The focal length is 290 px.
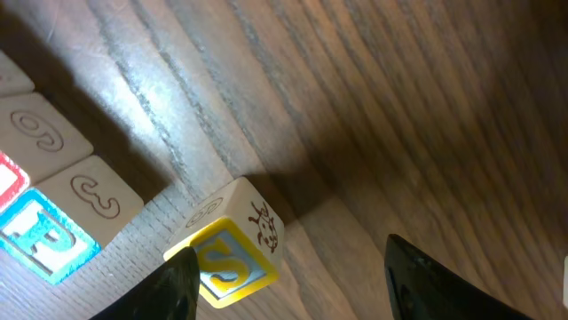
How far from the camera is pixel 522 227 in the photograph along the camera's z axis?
120mm

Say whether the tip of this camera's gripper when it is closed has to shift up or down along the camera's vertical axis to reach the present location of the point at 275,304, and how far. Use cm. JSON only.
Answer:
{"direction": "down", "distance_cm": 3.7}

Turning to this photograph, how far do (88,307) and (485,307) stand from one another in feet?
0.579

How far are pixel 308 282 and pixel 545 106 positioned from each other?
0.117 m

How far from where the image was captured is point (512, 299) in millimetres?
133

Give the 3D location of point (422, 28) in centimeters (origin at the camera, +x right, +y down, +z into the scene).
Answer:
(4.7, -4.3, 9.5)

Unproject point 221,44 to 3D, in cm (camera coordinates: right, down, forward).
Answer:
(-2.1, -4.0, 10.0)

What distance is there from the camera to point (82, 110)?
0.111 metres

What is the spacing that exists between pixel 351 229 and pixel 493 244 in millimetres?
62

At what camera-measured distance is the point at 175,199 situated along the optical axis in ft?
0.405

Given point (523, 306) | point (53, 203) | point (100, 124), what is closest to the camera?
point (53, 203)

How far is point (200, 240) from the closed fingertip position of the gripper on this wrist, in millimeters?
28

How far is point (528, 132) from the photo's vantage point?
0.106 meters

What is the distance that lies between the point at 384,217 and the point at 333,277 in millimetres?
39

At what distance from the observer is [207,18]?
97mm

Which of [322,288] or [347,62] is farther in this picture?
[322,288]

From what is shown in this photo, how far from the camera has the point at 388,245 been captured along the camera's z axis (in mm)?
90

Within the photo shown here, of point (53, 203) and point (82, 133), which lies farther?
point (82, 133)

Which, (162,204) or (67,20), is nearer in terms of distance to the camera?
(67,20)

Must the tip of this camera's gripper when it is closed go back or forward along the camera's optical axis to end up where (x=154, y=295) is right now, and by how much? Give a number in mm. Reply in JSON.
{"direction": "back", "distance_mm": 27}

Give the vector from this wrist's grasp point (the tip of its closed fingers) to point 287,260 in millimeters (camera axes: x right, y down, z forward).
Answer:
(3, 12, 37)

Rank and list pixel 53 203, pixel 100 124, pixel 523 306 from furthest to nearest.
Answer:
pixel 523 306
pixel 100 124
pixel 53 203

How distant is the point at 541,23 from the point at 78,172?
167mm

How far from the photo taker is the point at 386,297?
0.137 metres

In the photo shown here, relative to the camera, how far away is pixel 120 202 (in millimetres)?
113

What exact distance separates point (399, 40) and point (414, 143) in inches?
1.50

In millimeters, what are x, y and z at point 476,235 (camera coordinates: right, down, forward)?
(83, 33, 122)
